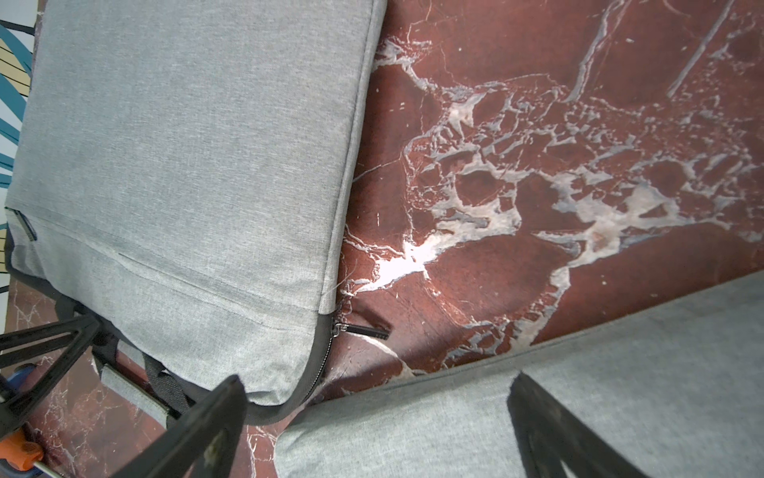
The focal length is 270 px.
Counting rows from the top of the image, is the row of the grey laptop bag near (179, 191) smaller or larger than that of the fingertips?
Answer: smaller
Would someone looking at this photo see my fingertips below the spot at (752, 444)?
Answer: no
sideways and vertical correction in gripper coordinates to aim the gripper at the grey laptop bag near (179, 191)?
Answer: 0.148 m left, then 0.026 m up
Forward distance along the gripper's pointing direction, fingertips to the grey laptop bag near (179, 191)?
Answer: approx. 0.129 m
